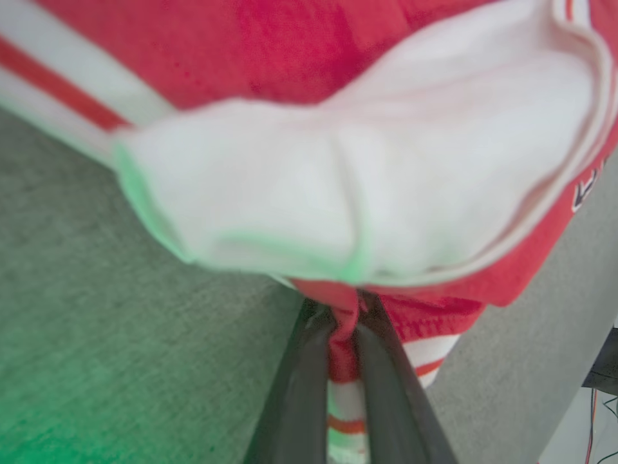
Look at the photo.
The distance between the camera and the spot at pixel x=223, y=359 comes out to 86 millimetres.
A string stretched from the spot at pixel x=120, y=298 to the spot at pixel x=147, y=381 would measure 22 millimetres.
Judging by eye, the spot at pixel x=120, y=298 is 76 millimetres from the camera.
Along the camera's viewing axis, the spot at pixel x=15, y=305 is 68 millimetres out.
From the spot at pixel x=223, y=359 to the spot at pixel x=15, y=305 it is 45 millimetres.
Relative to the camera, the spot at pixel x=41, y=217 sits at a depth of 68 millimetres.
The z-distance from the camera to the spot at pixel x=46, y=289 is 70 millimetres.
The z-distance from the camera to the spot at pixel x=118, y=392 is 77 millimetres.
